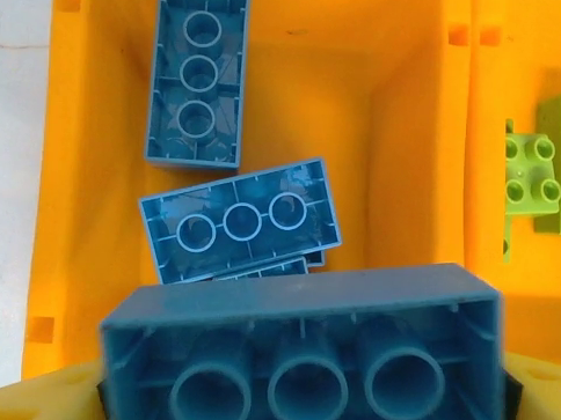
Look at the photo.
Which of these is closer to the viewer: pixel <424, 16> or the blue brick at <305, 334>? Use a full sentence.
Comparing how far pixel <424, 16> and the blue brick at <305, 334> are from the camera, the nearer is the blue brick at <305, 334>.
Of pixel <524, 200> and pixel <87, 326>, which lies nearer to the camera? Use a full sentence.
Of pixel <524, 200> and pixel <87, 326>, the camera is closer to pixel <87, 326>.
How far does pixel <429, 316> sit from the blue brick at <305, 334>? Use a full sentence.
The estimated distance from pixel <429, 316> to the blue brick at <305, 334> is 23mm.
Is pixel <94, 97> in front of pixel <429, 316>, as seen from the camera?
No
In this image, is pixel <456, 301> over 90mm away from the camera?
No
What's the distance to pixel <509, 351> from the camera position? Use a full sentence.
The depth at pixel <509, 351> is 210mm.
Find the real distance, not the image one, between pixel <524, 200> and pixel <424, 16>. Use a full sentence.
The real-world distance between pixel <524, 200> and pixel <424, 16> is approximately 84mm.
